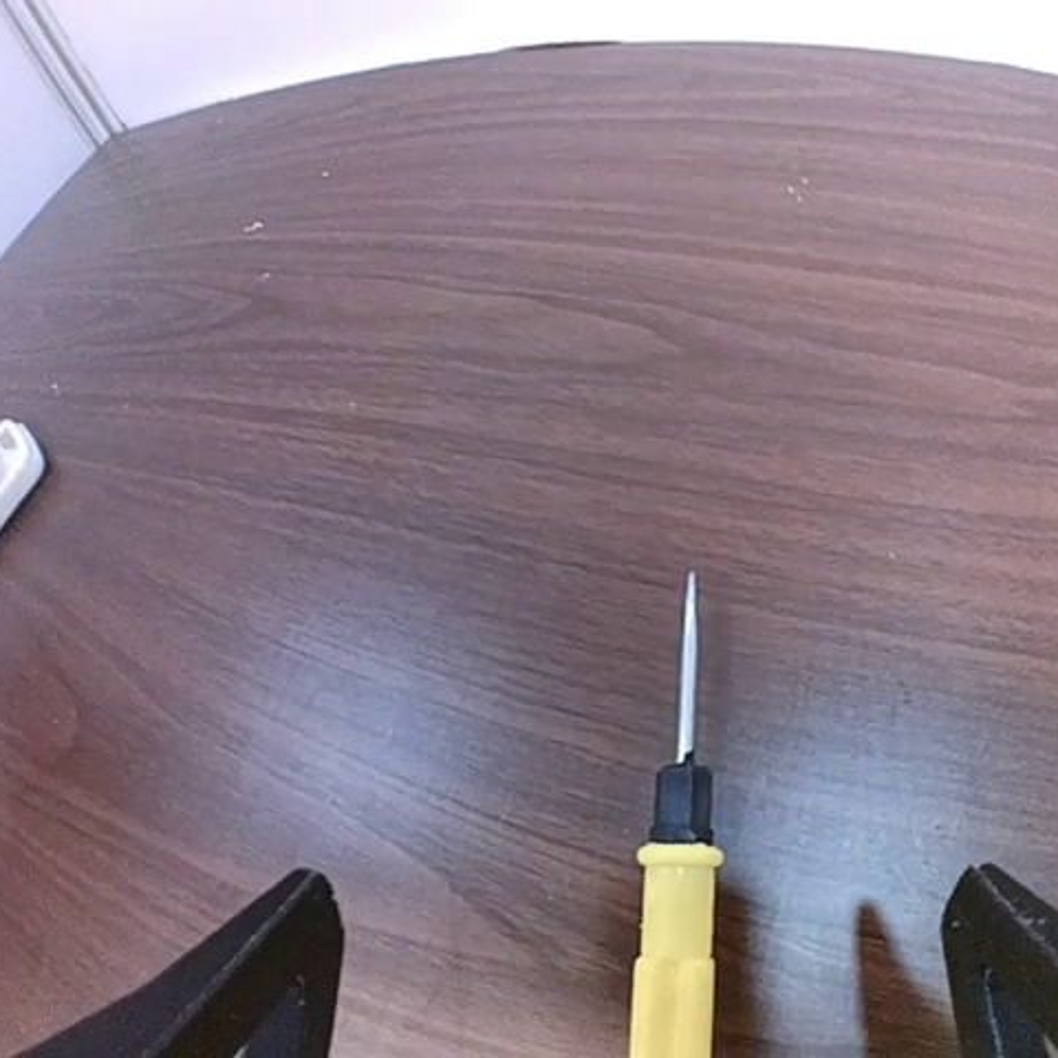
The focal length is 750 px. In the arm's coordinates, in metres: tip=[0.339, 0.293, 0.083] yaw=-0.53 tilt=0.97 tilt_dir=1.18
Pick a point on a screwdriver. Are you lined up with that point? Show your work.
Screwdriver: pixel (673, 975)
Where the gripper would land, going straight down: (699, 926)
Gap right in the picture: about -0.006 m
Gap up in the picture: about -0.010 m
Picture right, in the arm's axes = (cos(yaw), sin(yaw)) = (cos(-0.53), sin(-0.53)) = (0.863, -0.506)
Picture up, in the arm's axes = (-sin(yaw), cos(yaw)) = (0.506, 0.863)
Move = gap right * picture right + gap up * picture up = -0.006 * (0.863, -0.506) + (-0.010) * (0.506, 0.863) = (-0.010, -0.006) m
New position = tip + move = (0.339, 0.293) + (-0.010, -0.006) = (0.329, 0.287) m
Length of the move = sqrt((-0.010)^2 + (-0.006)^2) = 0.012 m
Lined up (within 0.02 m)? 0.012 < 0.02, so yes
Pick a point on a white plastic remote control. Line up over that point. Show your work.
White plastic remote control: pixel (1, 472)
Where the gripper would land, going straight down: (699, 926)
Gap right in the picture: about -0.315 m
Gap up in the picture: about 0.161 m
Picture right, in the arm's axes = (cos(yaw), sin(yaw)) = (cos(-0.53), sin(-0.53)) = (0.863, -0.506)
Picture up, in the arm's axes = (-sin(yaw), cos(yaw)) = (0.506, 0.863)
Move = gap right * picture right + gap up * picture up = -0.315 * (0.863, -0.506) + 0.161 * (0.506, 0.863) = (-0.190, 0.298) m
New position = tip + move = (0.339, 0.293) + (-0.190, 0.298) = (0.149, 0.591) m
Length of the move = sqrt((-0.190)^2 + 0.298^2) = 0.353 m
Lined up before the move (within 0.02 m)? 0.353 >= 0.02, so no
